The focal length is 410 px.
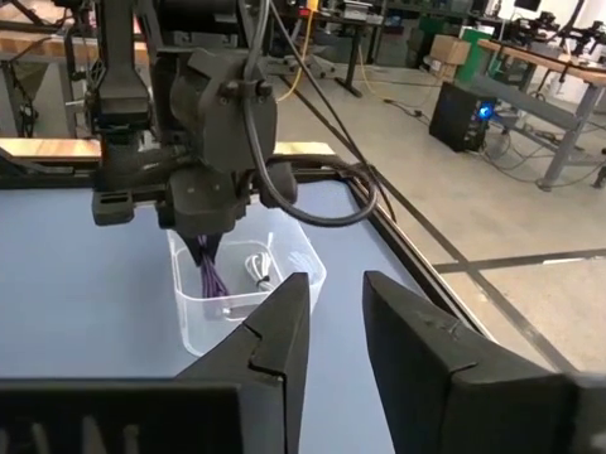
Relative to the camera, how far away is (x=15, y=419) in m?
0.035

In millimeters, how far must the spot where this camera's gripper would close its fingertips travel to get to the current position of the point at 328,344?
320

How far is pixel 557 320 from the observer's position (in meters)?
1.797

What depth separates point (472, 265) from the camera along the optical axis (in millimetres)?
2056

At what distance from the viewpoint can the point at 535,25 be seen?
127.76 inches

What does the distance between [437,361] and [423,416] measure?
1.3cm

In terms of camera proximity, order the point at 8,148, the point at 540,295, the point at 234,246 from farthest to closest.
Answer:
the point at 540,295
the point at 8,148
the point at 234,246

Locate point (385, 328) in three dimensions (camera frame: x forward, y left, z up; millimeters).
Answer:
(88, -18, -22)

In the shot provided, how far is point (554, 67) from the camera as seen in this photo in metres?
2.797

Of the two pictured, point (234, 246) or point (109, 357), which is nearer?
point (109, 357)

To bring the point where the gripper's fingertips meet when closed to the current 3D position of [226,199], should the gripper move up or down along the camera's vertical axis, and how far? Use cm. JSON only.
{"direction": "up", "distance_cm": 3.9}

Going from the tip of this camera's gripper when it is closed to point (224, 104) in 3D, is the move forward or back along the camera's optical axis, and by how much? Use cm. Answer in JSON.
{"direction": "forward", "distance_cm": 15.7}

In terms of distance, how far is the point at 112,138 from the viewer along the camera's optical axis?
591 mm

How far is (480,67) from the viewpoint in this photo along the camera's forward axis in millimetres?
3651

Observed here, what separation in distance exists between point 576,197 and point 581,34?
1413mm

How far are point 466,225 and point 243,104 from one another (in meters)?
2.327

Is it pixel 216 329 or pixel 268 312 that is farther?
pixel 216 329

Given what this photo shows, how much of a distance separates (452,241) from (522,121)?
1890mm

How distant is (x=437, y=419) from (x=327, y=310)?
1.286ft

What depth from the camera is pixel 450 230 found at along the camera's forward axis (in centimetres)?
229.7

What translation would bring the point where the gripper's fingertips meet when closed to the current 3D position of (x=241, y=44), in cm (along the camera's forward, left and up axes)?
(19.9, 5.7, 15.6)

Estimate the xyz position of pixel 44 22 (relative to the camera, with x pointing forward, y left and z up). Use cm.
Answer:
(143.4, 91.3, 72.6)

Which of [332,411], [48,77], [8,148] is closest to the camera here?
[332,411]

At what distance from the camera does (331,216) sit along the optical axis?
61.6cm

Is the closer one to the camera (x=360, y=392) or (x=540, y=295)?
(x=360, y=392)

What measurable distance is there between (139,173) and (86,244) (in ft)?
0.651

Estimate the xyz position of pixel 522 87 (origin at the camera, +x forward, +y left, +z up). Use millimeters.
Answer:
(3369, -1827, 1163)
